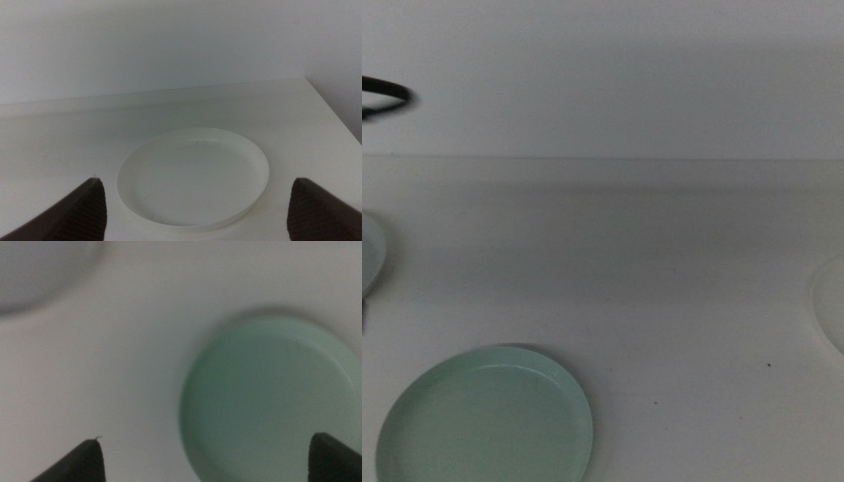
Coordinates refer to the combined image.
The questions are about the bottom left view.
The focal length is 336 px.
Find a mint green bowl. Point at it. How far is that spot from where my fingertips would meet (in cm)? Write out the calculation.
Where the fingertips would meet: at (206, 462), depth ≈ 11.9 cm
Mint green bowl: at (278, 405), depth ≈ 31.7 cm
Forward = object depth − fingertip depth = 31.7 − 11.9 = 19.8 cm
Right of the fingertips ≈ 7.4 cm
Down from the fingertips ≈ -0.2 cm
Distance = √(forward² + right² + down²) = √(19.8² + 7.4² + (-0.2)²) = 21.1 cm
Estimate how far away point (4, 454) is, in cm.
29.1
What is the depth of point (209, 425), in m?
0.31
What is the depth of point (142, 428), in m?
0.31
